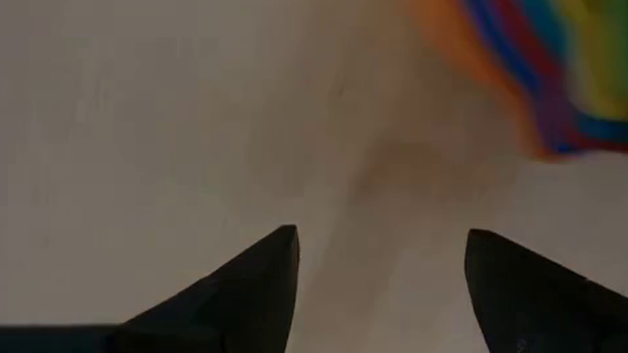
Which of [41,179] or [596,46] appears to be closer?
[596,46]

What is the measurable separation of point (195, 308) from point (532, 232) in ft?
0.34

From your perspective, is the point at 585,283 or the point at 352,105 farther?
the point at 352,105

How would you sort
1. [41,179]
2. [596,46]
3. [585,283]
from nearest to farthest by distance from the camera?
[585,283], [596,46], [41,179]

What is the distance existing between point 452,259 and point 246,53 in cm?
8.4

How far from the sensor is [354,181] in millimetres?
120

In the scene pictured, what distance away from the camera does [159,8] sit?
107 millimetres

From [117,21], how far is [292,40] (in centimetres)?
4.3

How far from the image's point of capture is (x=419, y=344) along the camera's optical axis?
13.8 cm

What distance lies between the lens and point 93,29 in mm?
109

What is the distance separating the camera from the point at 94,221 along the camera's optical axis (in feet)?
0.41

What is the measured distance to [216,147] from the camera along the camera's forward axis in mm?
118

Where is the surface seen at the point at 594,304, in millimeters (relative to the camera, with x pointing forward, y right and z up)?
(62, 43, -20)

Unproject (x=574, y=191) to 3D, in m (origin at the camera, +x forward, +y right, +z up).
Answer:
(0.119, 0.077, -0.004)

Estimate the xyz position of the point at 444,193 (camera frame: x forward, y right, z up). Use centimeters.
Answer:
(12.1, 3.8, -0.5)

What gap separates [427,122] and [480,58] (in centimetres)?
2.1

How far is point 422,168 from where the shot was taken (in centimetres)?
11.8

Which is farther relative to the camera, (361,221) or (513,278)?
(361,221)

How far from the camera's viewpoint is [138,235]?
12.7 cm

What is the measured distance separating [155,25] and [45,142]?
0.144ft

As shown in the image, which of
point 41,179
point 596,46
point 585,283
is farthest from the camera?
point 41,179

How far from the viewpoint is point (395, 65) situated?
110mm

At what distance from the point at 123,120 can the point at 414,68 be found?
7.8 centimetres
